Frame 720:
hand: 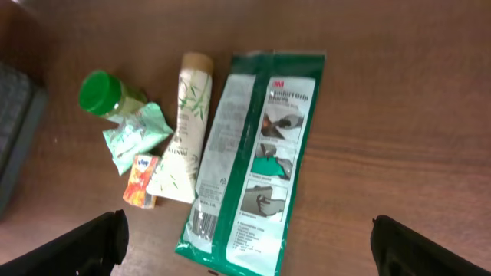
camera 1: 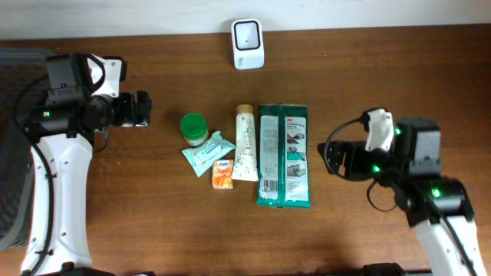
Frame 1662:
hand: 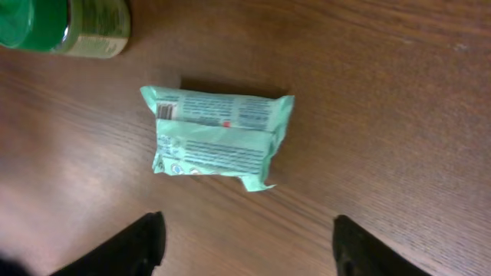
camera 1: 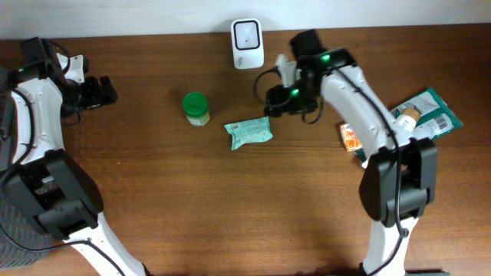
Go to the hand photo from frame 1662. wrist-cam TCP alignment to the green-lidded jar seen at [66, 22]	12.5 centimeters to the left, then 7.2 centimeters up
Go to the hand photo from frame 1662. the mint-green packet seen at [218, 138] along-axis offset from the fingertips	8.7 centimeters
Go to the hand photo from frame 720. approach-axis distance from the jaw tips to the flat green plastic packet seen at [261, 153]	20.7 centimeters
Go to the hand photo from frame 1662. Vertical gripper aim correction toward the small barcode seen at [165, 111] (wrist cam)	up
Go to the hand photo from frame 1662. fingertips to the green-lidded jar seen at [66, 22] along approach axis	11.9 centimeters
